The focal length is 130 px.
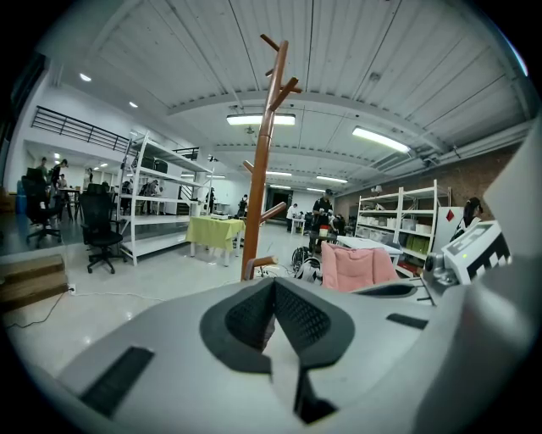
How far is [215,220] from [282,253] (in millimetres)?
1729

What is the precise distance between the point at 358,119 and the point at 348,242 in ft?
6.618

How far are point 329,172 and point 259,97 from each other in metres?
3.691

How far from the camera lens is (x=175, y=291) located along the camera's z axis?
1.101 m

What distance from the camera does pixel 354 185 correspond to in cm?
467.5

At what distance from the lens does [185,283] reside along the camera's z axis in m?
1.281

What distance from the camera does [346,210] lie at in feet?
17.198

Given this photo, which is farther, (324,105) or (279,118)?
(279,118)

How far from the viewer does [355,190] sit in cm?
462.6

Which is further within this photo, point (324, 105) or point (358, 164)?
point (358, 164)

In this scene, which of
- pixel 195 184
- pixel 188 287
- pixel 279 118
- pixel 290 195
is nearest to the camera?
pixel 188 287

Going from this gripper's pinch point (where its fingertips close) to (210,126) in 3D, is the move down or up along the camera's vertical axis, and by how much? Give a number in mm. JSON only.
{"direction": "up", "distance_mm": 2074}

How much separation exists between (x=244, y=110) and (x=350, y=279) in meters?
2.597

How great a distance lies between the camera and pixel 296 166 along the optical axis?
14.090 ft

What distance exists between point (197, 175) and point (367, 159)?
15.095ft

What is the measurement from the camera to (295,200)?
5235 millimetres

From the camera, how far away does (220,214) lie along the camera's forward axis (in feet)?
6.908

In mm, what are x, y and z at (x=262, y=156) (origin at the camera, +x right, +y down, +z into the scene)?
(-22, -135, 273)

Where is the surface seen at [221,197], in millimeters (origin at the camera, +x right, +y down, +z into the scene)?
(-2190, -781, 5321)

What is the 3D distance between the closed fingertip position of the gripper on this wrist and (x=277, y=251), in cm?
309.5

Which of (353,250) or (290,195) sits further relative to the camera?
(290,195)

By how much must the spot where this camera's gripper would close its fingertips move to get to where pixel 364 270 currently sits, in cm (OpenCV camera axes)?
(69.5, 36.4, 68.9)

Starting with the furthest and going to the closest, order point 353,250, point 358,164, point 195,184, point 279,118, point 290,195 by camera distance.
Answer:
point 290,195
point 358,164
point 195,184
point 279,118
point 353,250

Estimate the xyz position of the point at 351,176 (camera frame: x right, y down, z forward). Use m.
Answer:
(3.033, -1.498, 4.322)

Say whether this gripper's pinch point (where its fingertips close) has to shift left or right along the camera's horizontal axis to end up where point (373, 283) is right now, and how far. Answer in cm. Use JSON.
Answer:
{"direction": "right", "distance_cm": 76.1}

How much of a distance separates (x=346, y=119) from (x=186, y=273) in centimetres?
349.2

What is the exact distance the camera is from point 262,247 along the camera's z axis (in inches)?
125.31
